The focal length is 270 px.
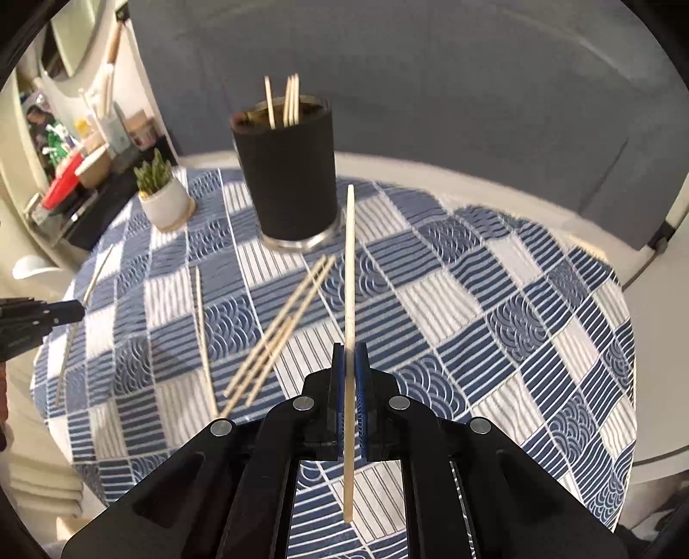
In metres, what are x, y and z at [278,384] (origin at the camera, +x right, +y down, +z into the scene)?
(-0.063, 0.096, 0.238)

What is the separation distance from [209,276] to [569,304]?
0.490 m

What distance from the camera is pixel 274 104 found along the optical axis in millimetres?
249

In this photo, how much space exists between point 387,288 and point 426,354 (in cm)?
8.7

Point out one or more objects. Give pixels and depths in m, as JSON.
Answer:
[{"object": "black holder", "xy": [288, 172], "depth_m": 0.236}, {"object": "tablecloth", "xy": [495, 309], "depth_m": 0.270}]

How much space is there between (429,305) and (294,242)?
0.176 m

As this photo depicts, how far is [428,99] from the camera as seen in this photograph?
1.017ft

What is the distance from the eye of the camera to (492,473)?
4.4 centimetres

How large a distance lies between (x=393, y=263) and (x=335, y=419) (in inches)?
10.06

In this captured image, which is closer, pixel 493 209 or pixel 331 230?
pixel 331 230

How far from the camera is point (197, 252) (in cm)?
33.4

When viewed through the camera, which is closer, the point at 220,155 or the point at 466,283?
the point at 466,283

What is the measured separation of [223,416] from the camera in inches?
8.63

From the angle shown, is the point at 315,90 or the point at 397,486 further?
the point at 315,90

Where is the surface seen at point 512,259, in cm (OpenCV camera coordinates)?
(23.0, -3.7, 30.7)

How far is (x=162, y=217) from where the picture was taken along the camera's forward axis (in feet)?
1.106

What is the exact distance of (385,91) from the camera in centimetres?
32.0

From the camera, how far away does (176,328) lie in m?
0.271
